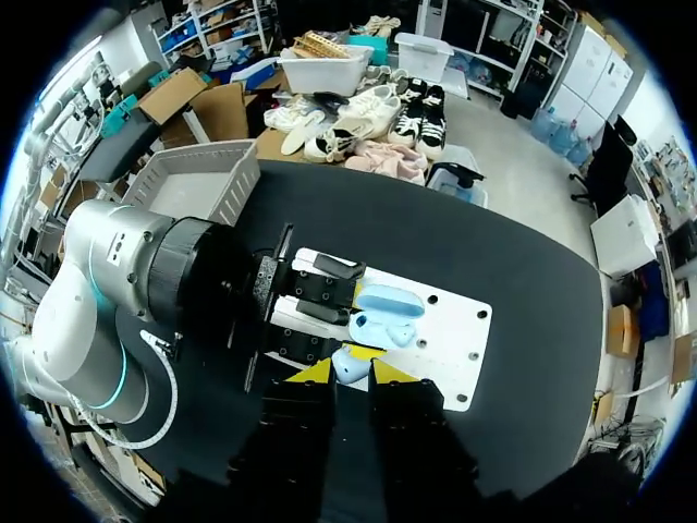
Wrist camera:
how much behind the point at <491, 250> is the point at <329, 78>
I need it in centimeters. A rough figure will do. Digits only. 44
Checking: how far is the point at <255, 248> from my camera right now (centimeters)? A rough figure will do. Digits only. 34
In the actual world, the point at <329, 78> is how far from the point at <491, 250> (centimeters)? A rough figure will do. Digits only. 102
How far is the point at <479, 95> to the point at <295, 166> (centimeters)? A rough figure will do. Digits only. 298
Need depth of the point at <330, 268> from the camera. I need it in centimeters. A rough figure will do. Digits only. 29
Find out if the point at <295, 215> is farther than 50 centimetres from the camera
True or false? False
